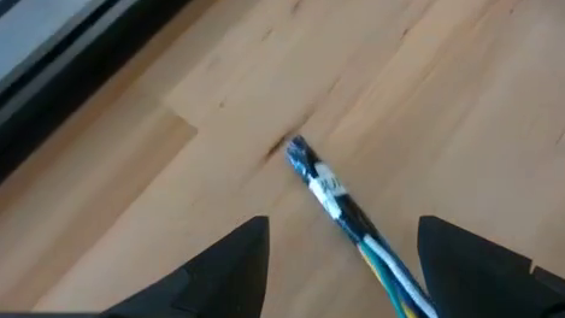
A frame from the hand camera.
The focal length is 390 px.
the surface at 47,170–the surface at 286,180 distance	10.7cm
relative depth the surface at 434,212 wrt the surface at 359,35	-3.4cm
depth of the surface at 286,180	15.9cm
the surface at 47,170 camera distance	17.8cm
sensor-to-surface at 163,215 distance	16.2cm
